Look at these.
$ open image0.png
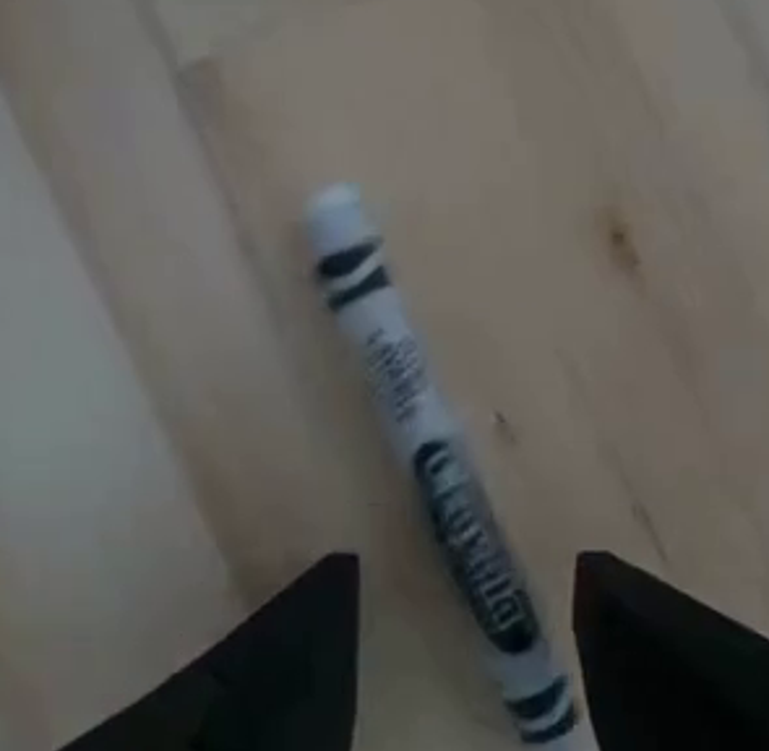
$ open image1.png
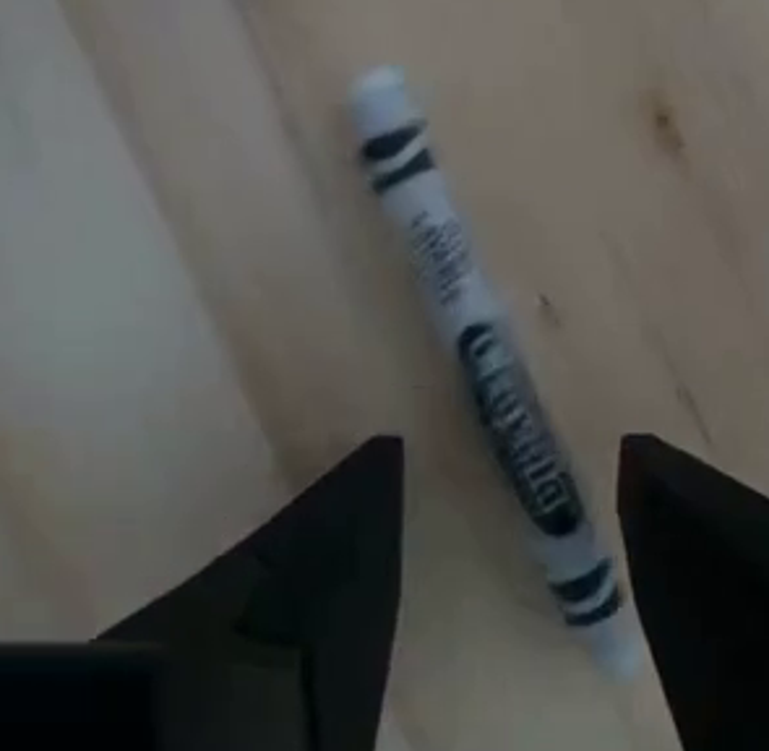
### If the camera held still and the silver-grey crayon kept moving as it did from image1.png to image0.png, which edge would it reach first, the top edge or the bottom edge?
The bottom edge

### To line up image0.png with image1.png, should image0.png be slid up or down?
Up

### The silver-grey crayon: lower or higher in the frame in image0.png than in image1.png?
Lower

